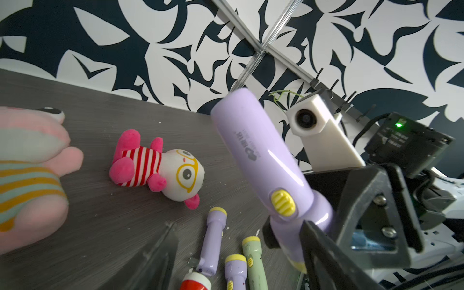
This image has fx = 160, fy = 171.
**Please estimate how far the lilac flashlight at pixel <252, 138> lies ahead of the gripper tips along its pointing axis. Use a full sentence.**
Along the gripper's pointing direction, the lilac flashlight at pixel <252, 138> lies ahead of the fingertips by 2.9 cm.

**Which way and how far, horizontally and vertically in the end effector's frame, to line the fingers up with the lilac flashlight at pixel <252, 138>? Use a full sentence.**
The sideways and vertical offset from the gripper's axis to the lilac flashlight at pixel <252, 138> is 1.0 cm right and 4.3 cm up.

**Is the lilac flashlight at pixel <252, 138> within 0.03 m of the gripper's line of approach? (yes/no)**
no

